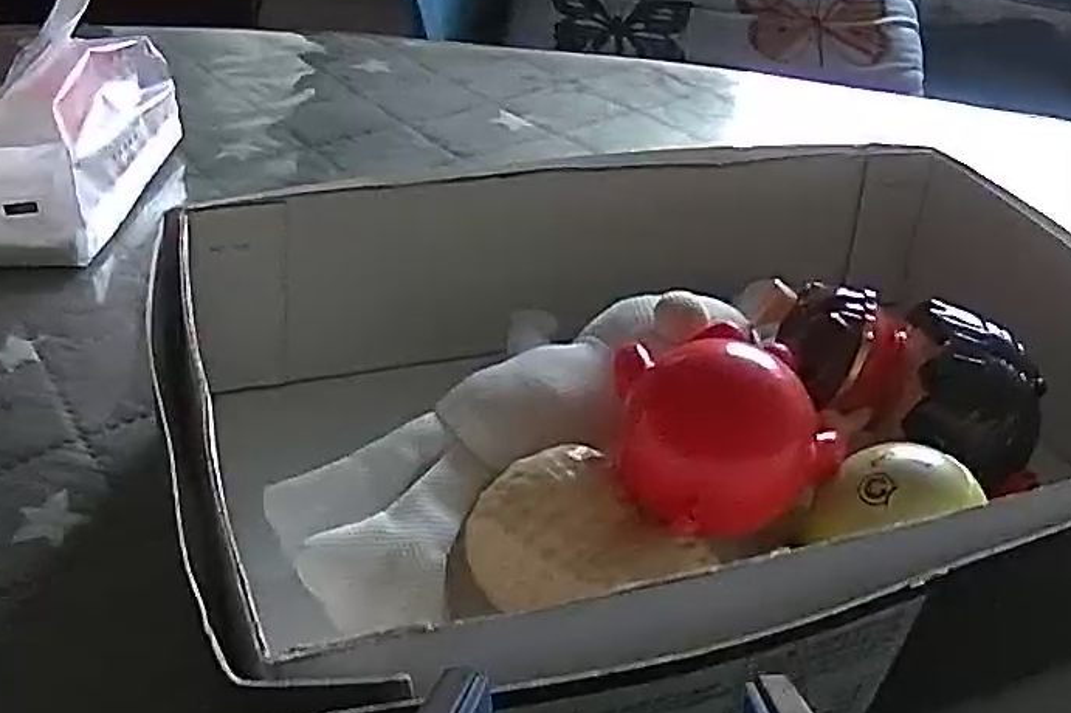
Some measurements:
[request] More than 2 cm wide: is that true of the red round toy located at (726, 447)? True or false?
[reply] True
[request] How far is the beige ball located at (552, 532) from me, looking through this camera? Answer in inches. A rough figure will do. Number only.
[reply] 11
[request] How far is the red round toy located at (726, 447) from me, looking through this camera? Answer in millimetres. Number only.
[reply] 268
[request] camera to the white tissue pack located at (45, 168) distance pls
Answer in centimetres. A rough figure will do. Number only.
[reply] 40
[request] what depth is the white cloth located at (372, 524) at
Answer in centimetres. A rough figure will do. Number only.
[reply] 28
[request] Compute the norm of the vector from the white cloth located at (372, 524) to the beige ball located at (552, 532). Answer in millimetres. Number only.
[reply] 45
